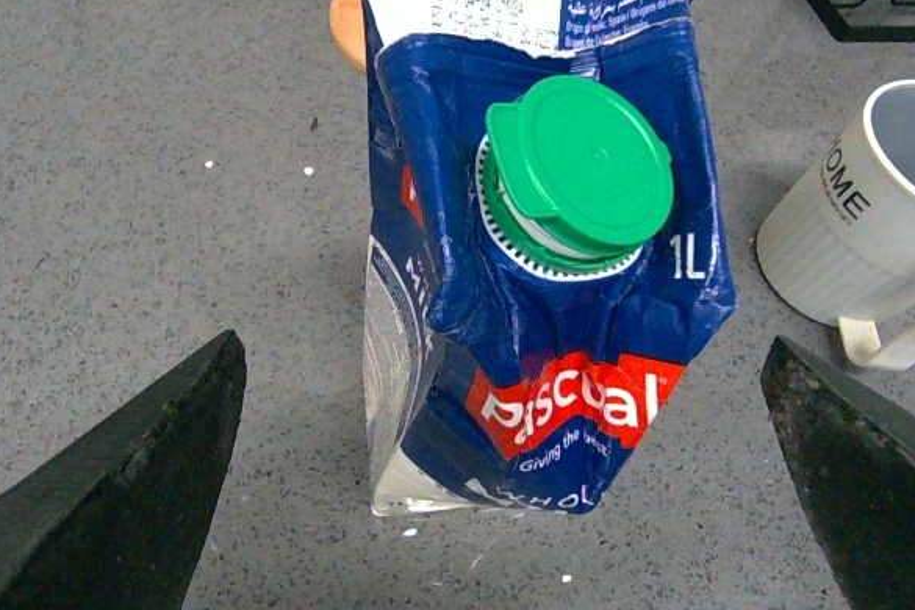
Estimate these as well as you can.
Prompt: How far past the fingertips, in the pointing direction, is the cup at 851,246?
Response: 6.0 inches

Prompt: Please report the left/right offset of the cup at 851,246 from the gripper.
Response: 6.6 inches right

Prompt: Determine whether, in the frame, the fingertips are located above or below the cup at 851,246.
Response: below

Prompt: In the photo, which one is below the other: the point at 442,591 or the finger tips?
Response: the point at 442,591

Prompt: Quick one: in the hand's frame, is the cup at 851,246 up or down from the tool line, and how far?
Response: 2.7 inches down

